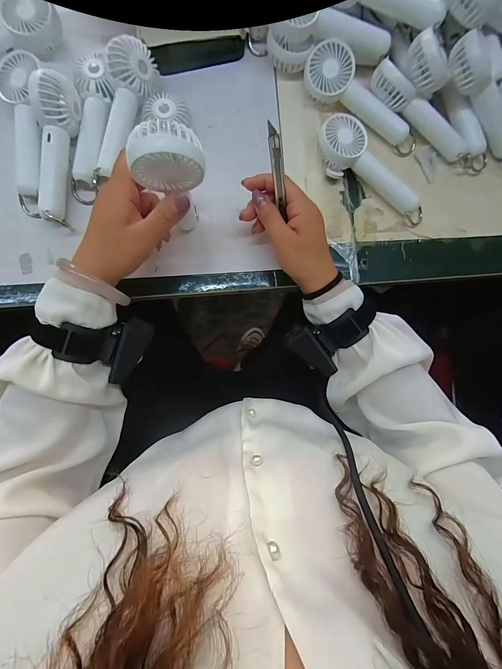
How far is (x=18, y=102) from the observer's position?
12.36 inches

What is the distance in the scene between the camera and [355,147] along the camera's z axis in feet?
1.131

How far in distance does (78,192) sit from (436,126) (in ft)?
1.463

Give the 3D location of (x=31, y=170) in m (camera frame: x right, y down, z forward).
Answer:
(-0.245, -0.183, 0.325)

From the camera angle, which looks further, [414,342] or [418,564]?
[414,342]

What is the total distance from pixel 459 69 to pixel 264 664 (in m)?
0.550

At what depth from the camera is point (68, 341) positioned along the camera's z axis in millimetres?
263

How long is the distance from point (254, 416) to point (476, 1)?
48.2 cm

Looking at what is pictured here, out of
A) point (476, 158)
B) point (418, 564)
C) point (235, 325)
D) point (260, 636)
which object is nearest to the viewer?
point (260, 636)

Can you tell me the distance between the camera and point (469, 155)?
377 mm

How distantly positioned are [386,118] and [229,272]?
0.271 metres

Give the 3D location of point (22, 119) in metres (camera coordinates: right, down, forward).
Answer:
(-0.248, -0.233, 0.316)

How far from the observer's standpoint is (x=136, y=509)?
19.1cm

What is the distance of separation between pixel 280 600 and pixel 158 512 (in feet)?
0.287

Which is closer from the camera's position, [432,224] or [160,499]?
[160,499]

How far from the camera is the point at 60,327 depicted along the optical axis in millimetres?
259

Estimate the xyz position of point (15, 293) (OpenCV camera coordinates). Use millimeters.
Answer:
(-267, -46, 331)

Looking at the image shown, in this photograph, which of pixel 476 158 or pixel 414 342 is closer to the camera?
pixel 414 342

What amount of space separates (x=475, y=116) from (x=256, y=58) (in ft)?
0.933

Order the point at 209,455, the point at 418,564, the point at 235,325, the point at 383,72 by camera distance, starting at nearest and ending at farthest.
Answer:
1. the point at 418,564
2. the point at 209,455
3. the point at 383,72
4. the point at 235,325

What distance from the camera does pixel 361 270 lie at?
1.197 feet

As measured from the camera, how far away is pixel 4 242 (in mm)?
331

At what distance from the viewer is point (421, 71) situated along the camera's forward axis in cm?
33.0
